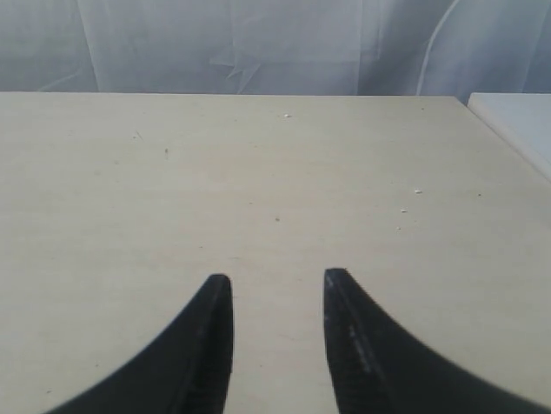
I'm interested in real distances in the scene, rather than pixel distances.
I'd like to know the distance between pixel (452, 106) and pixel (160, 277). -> around 52.2 cm
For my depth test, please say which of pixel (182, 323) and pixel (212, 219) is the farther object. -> pixel (212, 219)
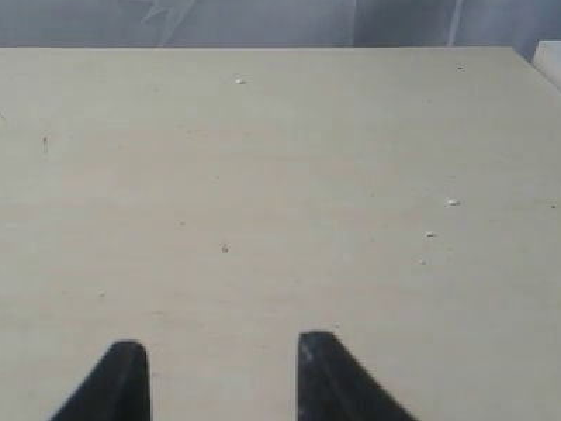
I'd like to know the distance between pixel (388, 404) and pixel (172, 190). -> around 38.1 cm
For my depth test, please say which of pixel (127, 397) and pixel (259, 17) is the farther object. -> pixel (259, 17)
